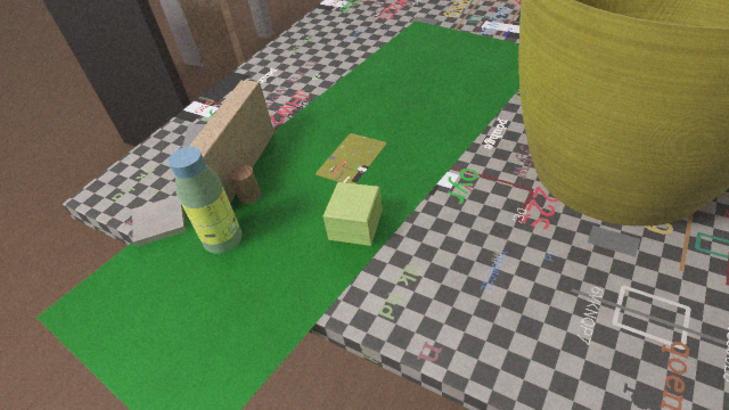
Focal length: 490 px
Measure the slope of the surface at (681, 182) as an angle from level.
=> 78 degrees
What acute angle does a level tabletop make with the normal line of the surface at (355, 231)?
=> 0 degrees
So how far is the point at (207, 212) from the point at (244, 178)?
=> 3 inches
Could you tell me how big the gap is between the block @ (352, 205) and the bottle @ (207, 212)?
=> 4 inches
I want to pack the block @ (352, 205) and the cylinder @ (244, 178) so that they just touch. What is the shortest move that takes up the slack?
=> 4 inches
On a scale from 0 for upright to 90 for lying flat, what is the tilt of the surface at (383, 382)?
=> 90 degrees
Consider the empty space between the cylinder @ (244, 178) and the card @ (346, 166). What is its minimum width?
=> 3 inches
